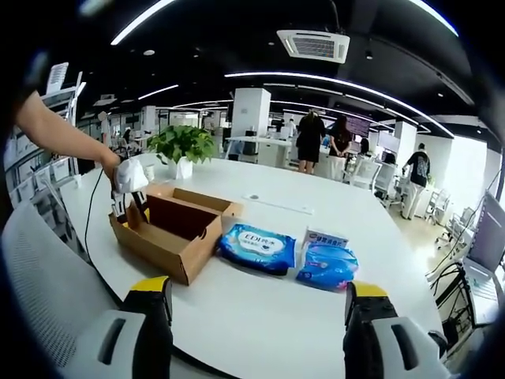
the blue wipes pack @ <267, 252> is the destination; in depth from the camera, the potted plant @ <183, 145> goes closer
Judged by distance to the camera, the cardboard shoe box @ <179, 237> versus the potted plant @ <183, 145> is closer.
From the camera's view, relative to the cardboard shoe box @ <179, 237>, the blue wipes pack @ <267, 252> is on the right.
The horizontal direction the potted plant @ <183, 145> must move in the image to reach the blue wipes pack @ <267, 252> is right.
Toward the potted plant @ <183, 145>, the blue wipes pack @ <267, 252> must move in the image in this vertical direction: up.
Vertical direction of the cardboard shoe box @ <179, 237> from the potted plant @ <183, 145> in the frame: down
